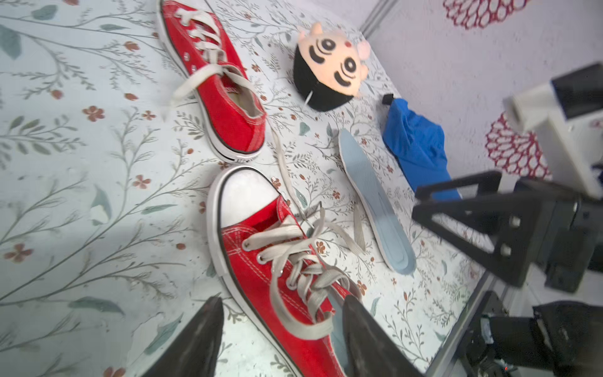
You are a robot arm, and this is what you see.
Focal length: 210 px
1. Is pixel (477, 346) out past 0.6 m from the camera?
[A] Yes
[B] No
B
2. Is it more than 0.46 m from the camera to pixel (48, 73)?
[A] Yes
[B] No
B
3. Ranking pixel (349, 243) and the pale blue insole near (374, 202) by distance from the camera, which comes out farther?
[A] the pale blue insole near (374, 202)
[B] pixel (349, 243)
A
